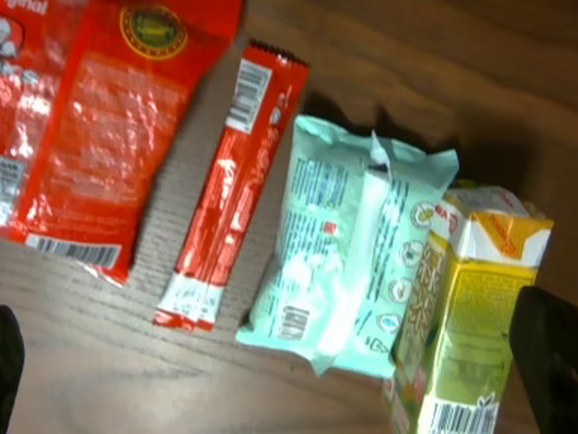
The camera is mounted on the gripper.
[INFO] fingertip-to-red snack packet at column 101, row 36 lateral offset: left by 6.3 cm
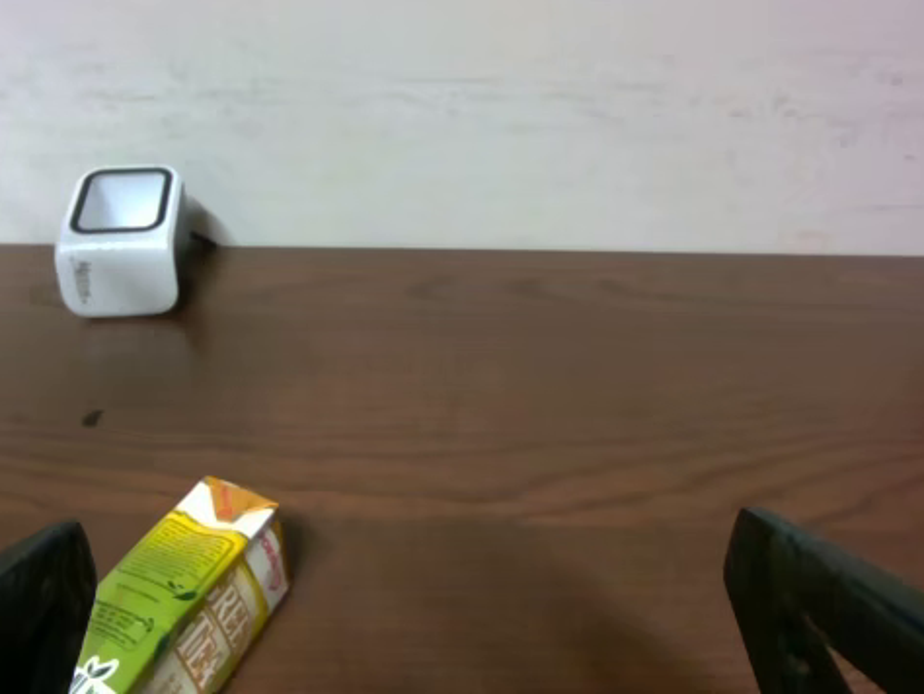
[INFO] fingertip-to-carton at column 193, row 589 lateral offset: left by 7.0 cm
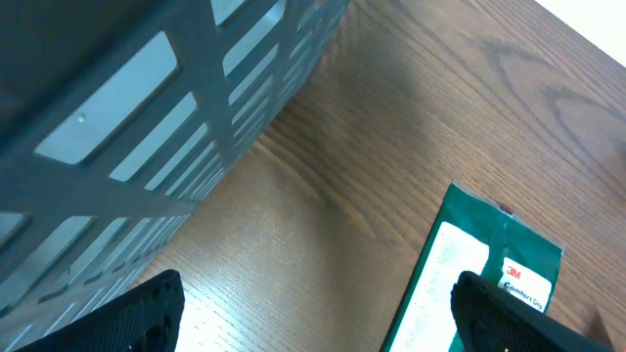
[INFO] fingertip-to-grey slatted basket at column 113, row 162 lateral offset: left by 3.9 cm
